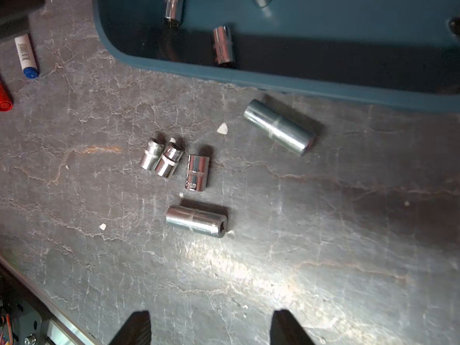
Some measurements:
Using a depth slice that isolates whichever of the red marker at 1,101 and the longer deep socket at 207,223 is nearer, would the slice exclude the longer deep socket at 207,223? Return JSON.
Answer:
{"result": "no"}
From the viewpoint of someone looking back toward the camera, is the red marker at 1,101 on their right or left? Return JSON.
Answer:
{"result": "right"}
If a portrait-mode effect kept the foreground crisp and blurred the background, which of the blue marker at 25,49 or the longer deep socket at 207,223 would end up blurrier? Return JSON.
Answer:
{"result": "the blue marker"}
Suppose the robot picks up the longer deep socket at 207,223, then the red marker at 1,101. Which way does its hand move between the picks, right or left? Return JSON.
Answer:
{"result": "left"}
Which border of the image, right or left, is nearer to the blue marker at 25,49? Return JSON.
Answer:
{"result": "left"}
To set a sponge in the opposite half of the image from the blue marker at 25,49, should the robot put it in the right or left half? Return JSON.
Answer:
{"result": "right"}
